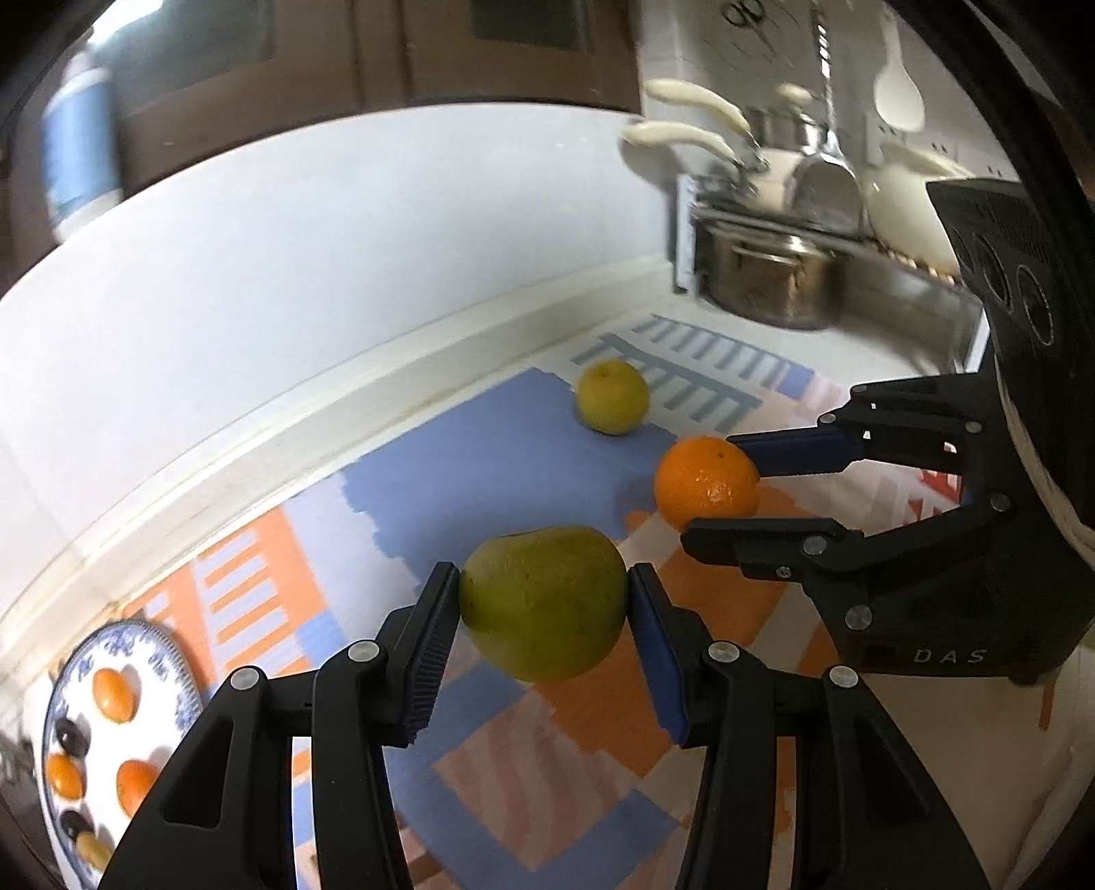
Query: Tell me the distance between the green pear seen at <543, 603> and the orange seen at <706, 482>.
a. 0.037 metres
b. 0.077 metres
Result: b. 0.077 metres
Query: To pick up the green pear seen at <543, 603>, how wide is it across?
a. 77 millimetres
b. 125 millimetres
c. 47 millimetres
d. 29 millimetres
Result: c. 47 millimetres
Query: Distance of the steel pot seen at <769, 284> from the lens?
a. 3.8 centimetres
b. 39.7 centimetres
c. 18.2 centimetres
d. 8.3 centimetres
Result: b. 39.7 centimetres
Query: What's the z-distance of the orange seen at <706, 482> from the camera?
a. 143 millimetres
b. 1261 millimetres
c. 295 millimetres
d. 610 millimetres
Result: a. 143 millimetres
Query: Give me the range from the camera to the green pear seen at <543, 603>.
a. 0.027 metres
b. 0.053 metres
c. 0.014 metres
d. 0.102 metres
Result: d. 0.102 metres
